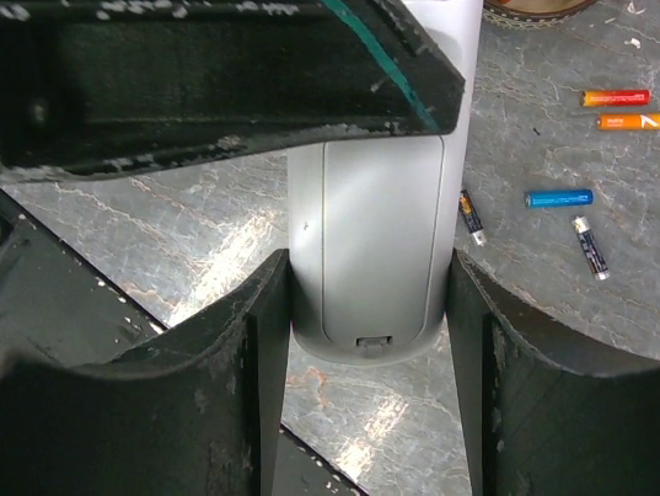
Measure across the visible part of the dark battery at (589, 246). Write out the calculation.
Physical size ≈ 4.3 cm
Edge pixels: (576, 217), (604, 279)
Size in the image = √((604 - 576)² + (279 - 217)²) = 68 px
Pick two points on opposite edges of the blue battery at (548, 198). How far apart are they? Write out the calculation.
Physical size ≈ 4.3 cm
Edge pixels: (525, 199), (592, 197)
Size in the image = √((592 - 525)² + (199 - 197)²) = 67 px
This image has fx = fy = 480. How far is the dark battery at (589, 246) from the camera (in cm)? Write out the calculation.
Distance from the camera = focal length × physical size / size in the image = 480 × 4.3 / 68 = 30.4 cm
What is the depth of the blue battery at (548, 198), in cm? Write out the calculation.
Distance from the camera = focal length × physical size / size in the image = 480 × 4.3 / 67 = 30.8 cm
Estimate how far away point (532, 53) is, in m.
0.331
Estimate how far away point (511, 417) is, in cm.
7.5
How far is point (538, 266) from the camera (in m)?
0.318
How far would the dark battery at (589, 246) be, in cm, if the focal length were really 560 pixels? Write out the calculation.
Distance from the camera = focal length × physical size / size in the image = 560 × 4.3 / 68 = 35.4 cm
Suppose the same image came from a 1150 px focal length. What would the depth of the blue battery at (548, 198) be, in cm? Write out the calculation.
Distance from the camera = focal length × physical size / size in the image = 1150 × 4.3 / 67 = 73.8 cm
